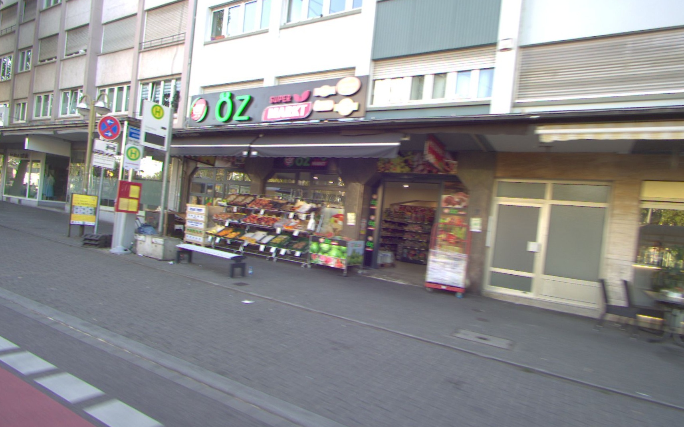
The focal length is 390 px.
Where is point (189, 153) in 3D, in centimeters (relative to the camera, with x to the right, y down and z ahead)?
(-426, -162, 1104)

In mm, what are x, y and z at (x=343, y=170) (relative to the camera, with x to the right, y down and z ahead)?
(29, -1146, 10999)

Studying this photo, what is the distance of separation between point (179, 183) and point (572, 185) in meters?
12.4

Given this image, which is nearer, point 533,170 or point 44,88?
point 533,170

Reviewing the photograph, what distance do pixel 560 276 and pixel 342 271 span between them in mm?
5111

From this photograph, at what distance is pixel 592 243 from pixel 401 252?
727cm

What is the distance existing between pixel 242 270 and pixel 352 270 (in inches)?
128

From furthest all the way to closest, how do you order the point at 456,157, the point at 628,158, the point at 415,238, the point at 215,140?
the point at 415,238
the point at 215,140
the point at 456,157
the point at 628,158

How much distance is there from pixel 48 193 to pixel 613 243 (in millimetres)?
25038

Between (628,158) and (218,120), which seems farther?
(218,120)

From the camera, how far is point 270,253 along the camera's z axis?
1201 centimetres

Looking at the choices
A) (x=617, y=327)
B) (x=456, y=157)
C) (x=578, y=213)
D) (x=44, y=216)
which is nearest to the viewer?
(x=617, y=327)

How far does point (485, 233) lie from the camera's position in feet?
29.3

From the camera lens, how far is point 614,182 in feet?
26.5

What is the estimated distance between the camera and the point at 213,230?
1239 centimetres

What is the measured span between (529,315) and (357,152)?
14.8ft

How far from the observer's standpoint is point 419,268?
12.8 meters

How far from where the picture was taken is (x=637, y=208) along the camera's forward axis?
25.3ft

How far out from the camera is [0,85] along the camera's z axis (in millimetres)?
23893

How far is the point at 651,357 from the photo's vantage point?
18.4ft

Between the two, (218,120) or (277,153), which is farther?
(218,120)

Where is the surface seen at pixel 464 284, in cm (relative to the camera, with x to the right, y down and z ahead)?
(259, 146, 834)

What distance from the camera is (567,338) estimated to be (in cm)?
617
